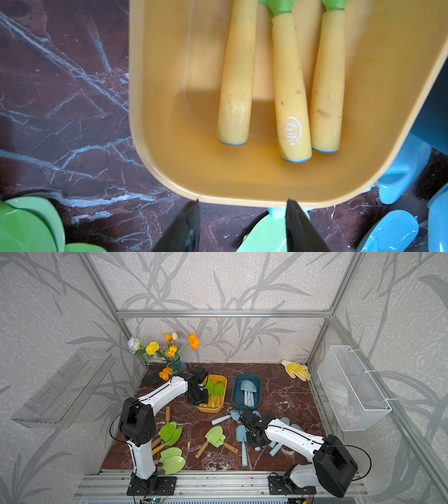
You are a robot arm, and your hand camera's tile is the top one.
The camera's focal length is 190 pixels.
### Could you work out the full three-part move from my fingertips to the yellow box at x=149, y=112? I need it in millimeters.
left: 50 mm, then up: 39 mm, then forward: 26 mm

